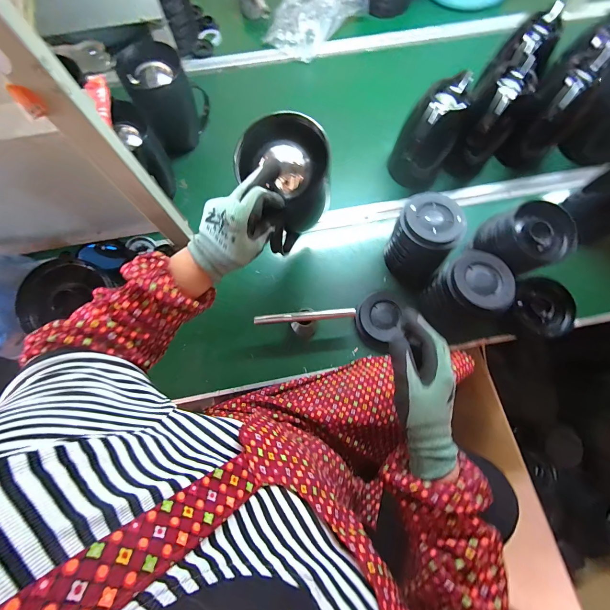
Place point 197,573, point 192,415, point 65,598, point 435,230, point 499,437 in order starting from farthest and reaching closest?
point 499,437, point 435,230, point 192,415, point 197,573, point 65,598

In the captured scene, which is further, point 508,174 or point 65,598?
point 508,174

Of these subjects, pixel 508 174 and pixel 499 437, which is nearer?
pixel 499 437

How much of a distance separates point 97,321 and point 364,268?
19.85 inches

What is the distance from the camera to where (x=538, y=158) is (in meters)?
0.720

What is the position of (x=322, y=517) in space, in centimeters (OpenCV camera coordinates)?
(1.7, 20.7, 27.5)

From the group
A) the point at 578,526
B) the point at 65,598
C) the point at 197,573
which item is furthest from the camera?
the point at 578,526

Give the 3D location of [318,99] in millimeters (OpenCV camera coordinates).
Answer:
(42, -634, 870)

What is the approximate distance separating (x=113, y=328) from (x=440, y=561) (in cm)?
42.0

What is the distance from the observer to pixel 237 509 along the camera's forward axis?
0.227m

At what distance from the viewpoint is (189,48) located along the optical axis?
803 mm

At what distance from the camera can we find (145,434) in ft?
0.797

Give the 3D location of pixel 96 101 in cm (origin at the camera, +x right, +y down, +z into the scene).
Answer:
(-26.0, -25.4, 35.2)

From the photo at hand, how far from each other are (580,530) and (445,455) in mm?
800

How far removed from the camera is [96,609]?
140mm

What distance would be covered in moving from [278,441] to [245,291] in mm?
393

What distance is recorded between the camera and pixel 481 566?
10.99 inches

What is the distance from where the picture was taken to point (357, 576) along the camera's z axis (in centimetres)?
25.2

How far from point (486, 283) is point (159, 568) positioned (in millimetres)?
565

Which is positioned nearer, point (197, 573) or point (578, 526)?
point (197, 573)

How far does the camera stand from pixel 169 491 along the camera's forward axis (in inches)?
7.97

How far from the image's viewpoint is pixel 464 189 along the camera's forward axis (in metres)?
0.727

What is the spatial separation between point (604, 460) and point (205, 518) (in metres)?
1.016
